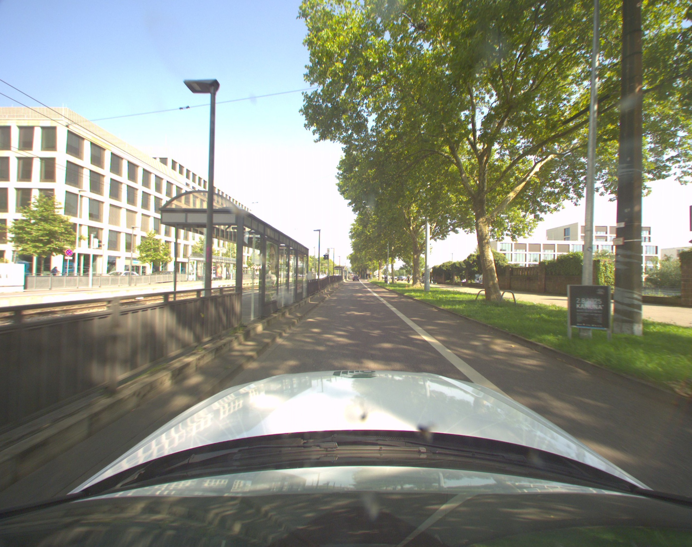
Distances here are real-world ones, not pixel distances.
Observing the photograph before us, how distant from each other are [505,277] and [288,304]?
25196mm

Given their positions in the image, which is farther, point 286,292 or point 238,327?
point 286,292

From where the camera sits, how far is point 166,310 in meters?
7.23

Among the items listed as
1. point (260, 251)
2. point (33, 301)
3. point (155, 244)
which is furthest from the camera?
point (155, 244)

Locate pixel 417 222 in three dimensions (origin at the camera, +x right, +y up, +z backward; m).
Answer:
(8.72, 6.47, -34.08)

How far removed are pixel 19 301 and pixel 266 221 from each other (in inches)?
453

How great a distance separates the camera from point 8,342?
3.86 m

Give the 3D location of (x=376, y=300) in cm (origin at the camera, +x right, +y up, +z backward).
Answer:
(148, -162, -1474)

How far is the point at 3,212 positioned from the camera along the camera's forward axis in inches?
1225

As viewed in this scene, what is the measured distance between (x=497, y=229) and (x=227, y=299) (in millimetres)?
26156

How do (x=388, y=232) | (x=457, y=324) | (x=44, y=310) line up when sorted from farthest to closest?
(x=388, y=232) > (x=44, y=310) > (x=457, y=324)

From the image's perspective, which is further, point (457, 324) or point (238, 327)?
point (457, 324)

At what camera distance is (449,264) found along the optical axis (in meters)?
43.4

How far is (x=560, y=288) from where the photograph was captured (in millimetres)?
19755

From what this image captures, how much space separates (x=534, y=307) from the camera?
35.4ft

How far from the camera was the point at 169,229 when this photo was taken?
164 feet

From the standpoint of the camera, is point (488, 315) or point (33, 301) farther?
point (33, 301)

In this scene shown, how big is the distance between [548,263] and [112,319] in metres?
26.2

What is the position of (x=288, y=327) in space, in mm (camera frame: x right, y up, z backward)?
(-1730, -1517, -7153)

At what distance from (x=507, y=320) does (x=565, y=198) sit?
15884 mm

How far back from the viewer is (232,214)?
5.62 m

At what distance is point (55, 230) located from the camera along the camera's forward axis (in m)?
23.2

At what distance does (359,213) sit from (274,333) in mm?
9040
